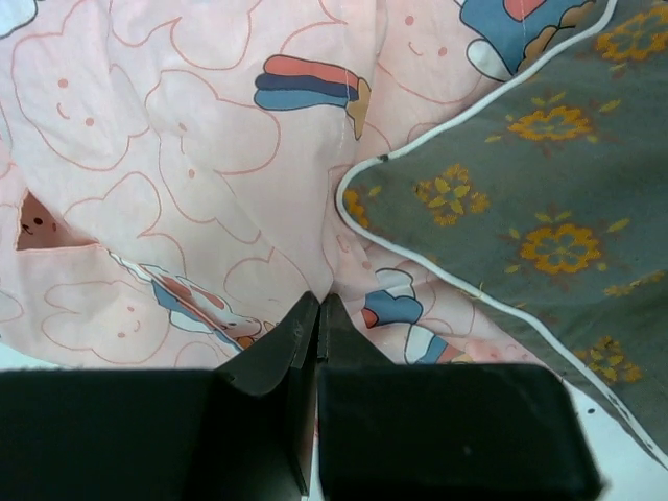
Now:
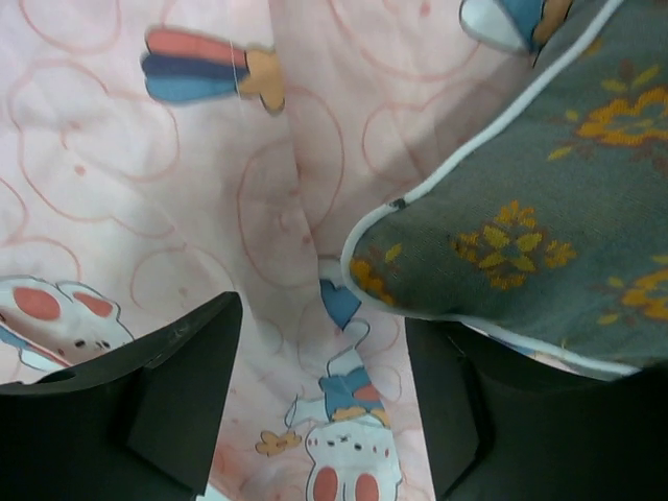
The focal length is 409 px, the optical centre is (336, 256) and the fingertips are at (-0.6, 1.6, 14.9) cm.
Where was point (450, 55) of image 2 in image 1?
[464, 88]
